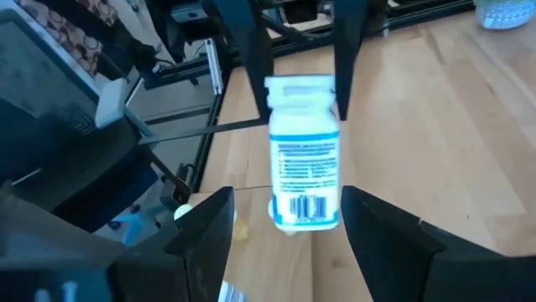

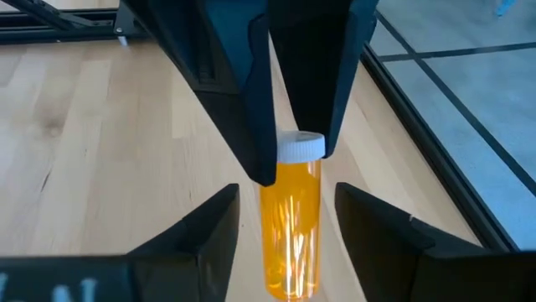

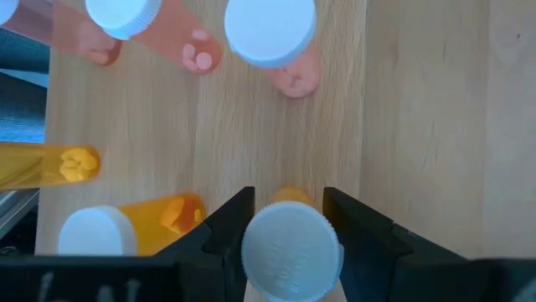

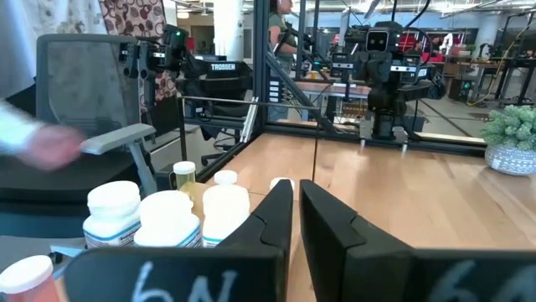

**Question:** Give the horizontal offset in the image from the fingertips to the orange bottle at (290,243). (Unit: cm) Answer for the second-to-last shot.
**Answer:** 0.4 cm left

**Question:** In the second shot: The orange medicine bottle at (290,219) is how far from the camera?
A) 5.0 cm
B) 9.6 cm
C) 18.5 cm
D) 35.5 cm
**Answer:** B

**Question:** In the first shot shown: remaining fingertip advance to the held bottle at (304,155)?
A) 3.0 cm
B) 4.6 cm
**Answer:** A

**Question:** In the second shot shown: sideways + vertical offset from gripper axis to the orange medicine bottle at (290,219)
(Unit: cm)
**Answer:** 0.2 cm left, then 0.2 cm down

